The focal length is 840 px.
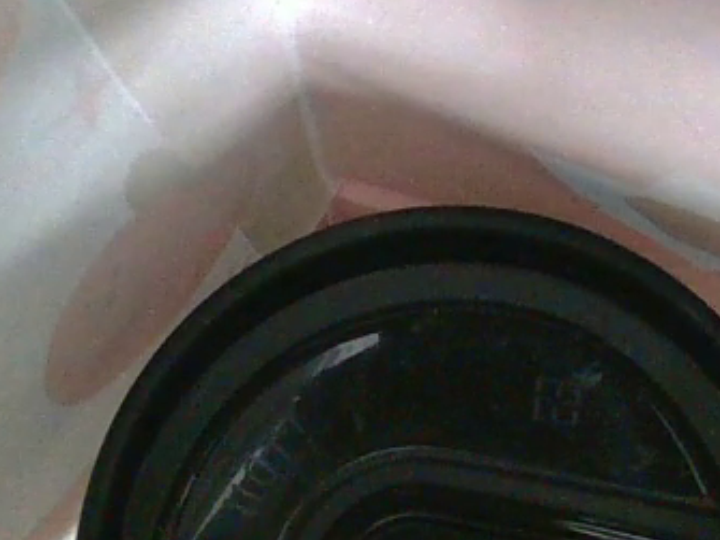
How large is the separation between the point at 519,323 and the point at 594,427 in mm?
13

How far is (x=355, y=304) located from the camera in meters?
0.090

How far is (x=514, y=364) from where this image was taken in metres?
0.089

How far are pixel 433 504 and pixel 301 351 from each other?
0.021 m

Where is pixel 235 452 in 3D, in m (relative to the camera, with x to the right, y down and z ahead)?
(-0.013, 0.019, 0.088)

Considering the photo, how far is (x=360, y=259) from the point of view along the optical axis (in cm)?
9.8

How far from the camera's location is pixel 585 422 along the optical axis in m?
0.086

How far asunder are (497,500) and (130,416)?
0.136ft

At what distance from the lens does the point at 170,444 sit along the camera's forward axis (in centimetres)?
8.8

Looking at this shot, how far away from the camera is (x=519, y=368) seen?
8.8cm

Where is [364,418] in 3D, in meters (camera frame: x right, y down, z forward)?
(0.001, 0.016, 0.089)

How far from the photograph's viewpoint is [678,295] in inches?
3.61

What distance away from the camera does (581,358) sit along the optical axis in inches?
3.45

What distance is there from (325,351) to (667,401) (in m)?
0.036

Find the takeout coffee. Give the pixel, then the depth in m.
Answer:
[452, 429], 0.088 m
